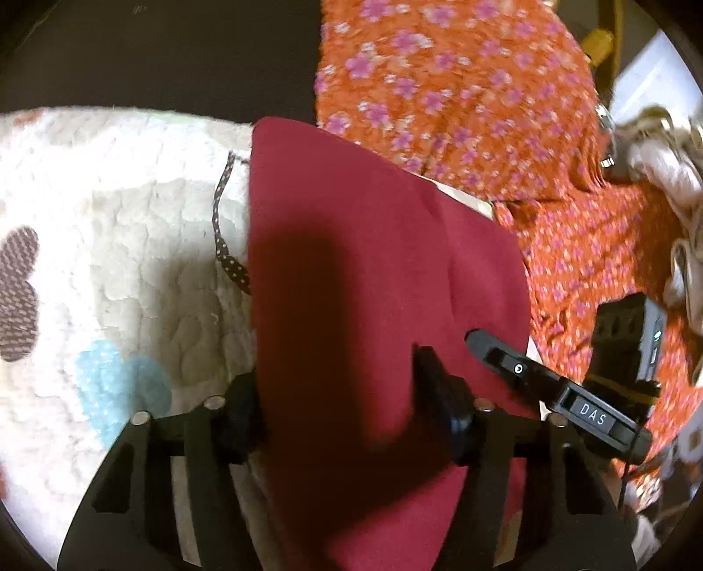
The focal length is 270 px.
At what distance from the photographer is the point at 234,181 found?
6.87 inches

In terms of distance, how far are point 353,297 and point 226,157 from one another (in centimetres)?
16.3

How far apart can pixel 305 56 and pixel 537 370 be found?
0.326 meters

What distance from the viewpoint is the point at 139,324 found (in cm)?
10.7

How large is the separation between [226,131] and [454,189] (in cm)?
37.7

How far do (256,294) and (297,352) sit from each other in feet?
0.087

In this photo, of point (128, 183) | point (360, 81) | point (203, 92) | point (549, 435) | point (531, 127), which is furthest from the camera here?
point (531, 127)

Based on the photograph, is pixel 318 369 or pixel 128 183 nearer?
pixel 318 369

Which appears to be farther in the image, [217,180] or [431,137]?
[431,137]

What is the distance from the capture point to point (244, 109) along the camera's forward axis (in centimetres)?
22.5

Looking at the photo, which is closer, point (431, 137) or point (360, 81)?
point (360, 81)

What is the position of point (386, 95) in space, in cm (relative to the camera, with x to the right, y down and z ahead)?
(4.6, -22.5, 25.6)

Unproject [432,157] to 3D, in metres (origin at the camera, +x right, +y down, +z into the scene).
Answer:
(0.129, -0.198, 0.362)

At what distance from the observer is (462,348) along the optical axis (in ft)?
0.493

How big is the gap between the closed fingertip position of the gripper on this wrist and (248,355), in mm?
53

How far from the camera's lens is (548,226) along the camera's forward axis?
0.442 metres

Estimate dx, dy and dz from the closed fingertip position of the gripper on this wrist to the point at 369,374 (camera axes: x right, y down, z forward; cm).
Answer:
(0.9, -0.1, -3.0)

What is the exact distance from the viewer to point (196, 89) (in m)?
0.180

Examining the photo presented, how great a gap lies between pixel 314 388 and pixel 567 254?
1.994ft

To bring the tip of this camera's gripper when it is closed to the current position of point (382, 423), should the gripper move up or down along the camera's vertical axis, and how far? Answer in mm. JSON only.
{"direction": "down", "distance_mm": 20}

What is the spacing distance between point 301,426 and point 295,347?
0.098 ft

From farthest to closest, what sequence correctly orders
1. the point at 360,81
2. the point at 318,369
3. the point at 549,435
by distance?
the point at 360,81 > the point at 318,369 > the point at 549,435

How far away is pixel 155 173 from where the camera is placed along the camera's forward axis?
0.456 ft

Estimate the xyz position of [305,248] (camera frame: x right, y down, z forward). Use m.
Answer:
(-0.017, -0.016, 0.109)

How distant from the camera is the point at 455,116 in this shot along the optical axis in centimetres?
29.4

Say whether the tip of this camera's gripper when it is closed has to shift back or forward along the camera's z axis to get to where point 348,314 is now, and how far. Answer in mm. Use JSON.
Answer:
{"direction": "back", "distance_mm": 24}

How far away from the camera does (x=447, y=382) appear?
3.56 inches
